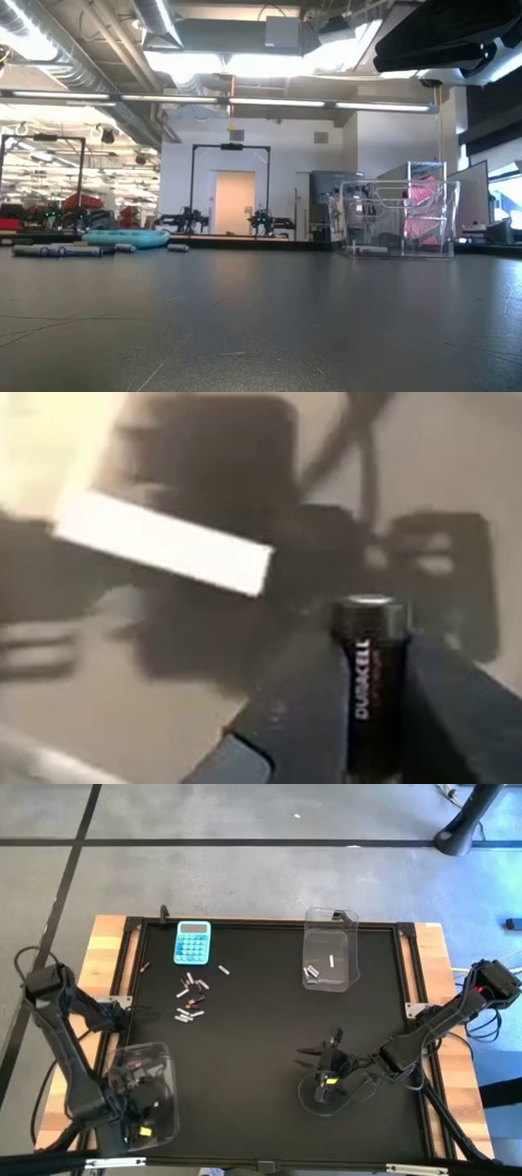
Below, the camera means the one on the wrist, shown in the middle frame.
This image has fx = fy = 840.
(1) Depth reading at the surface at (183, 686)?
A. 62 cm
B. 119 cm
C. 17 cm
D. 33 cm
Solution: C. 17 cm
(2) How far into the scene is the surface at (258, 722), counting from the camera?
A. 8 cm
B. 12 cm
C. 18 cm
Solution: A. 8 cm
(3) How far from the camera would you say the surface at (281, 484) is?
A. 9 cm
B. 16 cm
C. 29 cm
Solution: B. 16 cm
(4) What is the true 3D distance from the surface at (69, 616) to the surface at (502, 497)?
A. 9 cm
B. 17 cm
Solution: A. 9 cm
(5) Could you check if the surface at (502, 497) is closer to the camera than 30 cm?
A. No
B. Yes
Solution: B. Yes
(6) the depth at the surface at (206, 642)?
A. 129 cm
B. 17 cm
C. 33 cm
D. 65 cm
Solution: B. 17 cm
